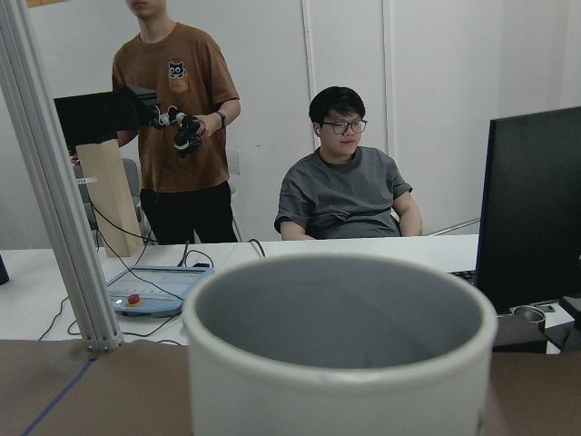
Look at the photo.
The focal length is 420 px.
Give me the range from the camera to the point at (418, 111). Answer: about 2355 millimeters
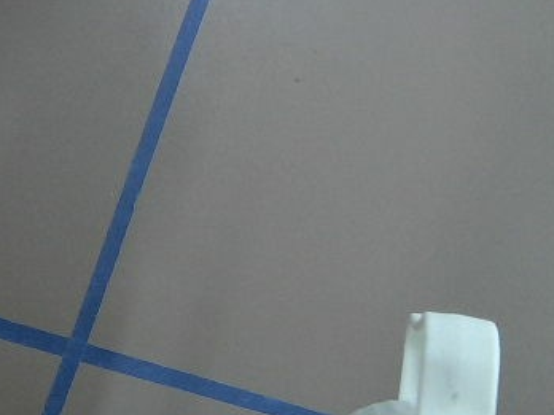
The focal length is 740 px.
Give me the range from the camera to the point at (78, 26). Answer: about 375 millimeters
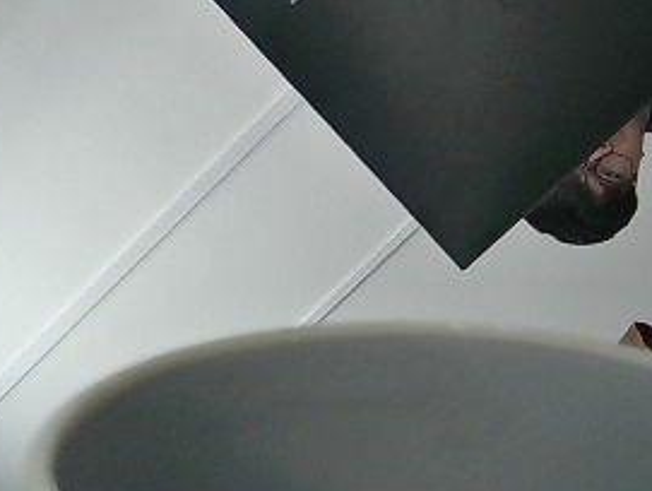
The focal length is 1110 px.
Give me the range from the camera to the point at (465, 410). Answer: about 153 millimeters
